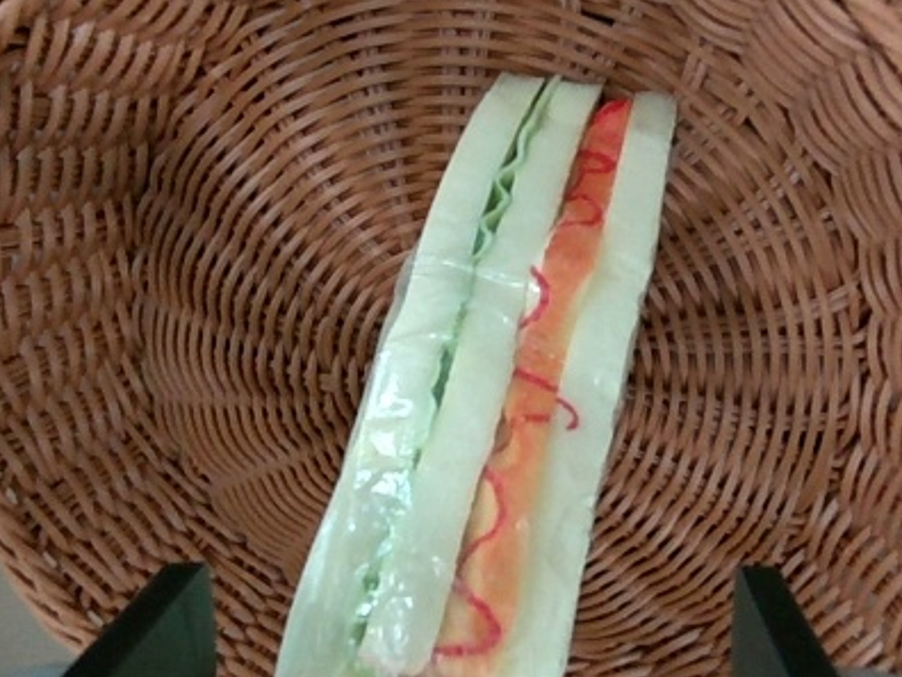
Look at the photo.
| distance, fingertips to the reddish-brown wicker basket @ (110, 124) (centimeters) | 16.5 |
